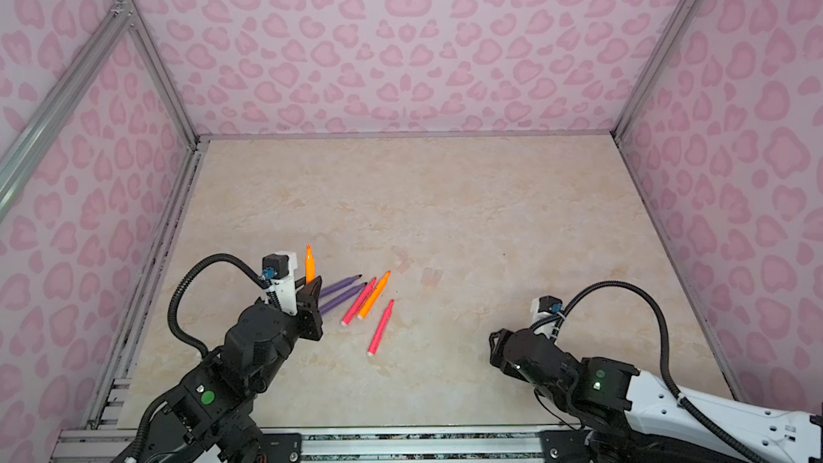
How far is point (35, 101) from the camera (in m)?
0.735
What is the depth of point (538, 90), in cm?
116.3
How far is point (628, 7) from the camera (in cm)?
98.3
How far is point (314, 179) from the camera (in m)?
1.140
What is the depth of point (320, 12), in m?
0.994
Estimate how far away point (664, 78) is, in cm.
108.1
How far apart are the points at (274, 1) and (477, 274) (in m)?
0.735
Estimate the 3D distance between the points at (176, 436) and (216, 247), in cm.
53.8
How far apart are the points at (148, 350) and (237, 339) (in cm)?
45.1
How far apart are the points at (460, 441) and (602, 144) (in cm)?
84.4
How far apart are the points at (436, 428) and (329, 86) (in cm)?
79.2
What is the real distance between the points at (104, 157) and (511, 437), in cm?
93.9
